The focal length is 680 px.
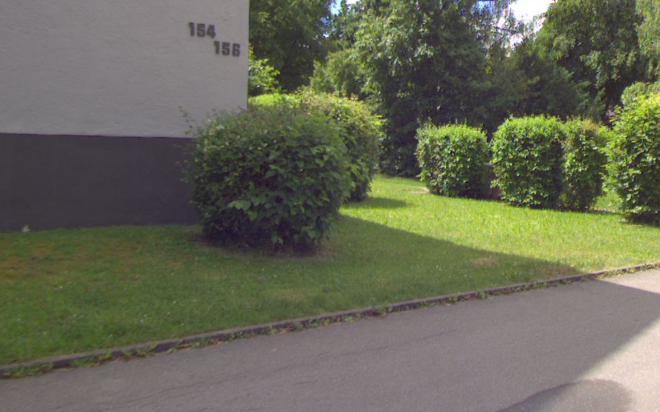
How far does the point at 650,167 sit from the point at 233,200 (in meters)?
8.18

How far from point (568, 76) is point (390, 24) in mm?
7986

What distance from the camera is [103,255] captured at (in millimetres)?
6985

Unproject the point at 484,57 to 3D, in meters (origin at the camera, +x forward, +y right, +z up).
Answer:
(27.63, 6.53, 5.98)

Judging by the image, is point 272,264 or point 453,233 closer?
point 272,264

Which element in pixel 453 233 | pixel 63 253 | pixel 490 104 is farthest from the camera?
pixel 490 104

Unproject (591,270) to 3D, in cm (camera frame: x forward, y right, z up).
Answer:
(742, 295, -70)

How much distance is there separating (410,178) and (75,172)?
16.8m

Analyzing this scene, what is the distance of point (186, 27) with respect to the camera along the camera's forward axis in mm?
9079

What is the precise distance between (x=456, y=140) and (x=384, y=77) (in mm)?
10128

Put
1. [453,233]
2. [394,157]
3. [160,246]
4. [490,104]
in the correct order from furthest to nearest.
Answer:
1. [394,157]
2. [490,104]
3. [453,233]
4. [160,246]

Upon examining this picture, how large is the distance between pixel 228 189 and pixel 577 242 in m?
4.99

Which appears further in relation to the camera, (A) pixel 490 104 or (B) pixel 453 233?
(A) pixel 490 104

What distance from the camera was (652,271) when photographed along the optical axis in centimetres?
766

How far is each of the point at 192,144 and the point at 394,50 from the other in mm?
18066

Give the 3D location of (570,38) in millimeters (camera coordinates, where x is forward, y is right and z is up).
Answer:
(31759, 11837, 7895)

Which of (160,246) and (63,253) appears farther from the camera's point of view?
(160,246)

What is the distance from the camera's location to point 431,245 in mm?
8665

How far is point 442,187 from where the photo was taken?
18072 millimetres

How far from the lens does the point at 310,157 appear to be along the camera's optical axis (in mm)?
7523

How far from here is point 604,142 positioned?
14623 mm

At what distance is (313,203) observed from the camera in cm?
757

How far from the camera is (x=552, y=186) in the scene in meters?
15.4
